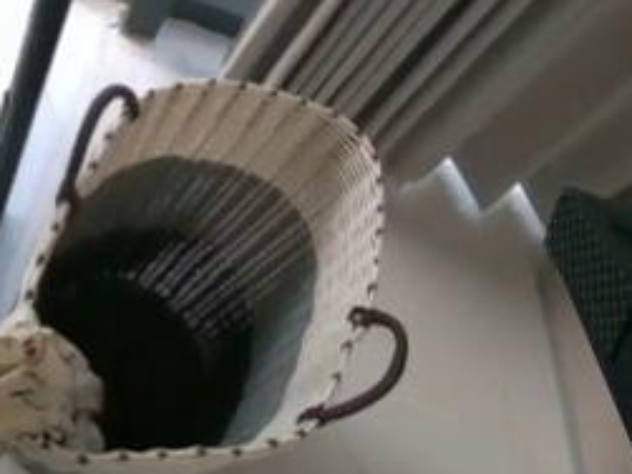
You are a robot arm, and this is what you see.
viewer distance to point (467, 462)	1.42 metres.
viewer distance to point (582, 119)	1.51 metres.
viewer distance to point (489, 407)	1.50 metres.
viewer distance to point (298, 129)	1.00 metres.
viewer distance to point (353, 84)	1.38 metres.
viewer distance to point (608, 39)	1.39 metres.
